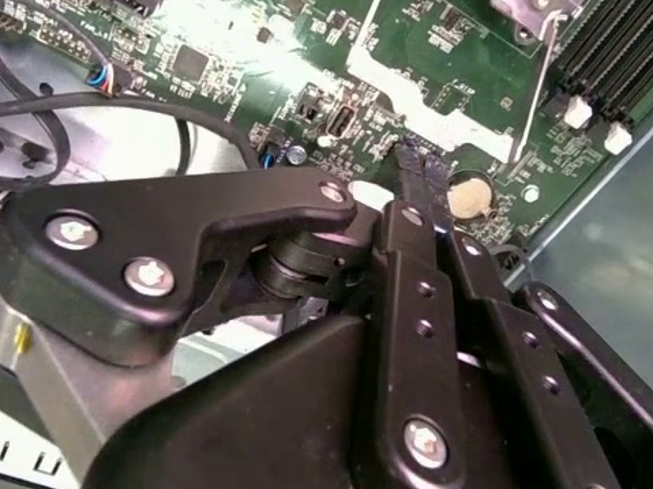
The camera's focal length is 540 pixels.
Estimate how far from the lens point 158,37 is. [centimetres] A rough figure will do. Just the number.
20
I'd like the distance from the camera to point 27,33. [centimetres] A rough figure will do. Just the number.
20
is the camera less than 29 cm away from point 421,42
yes
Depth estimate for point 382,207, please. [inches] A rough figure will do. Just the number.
5
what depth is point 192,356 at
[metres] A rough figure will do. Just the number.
0.18
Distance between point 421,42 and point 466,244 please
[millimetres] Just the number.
99
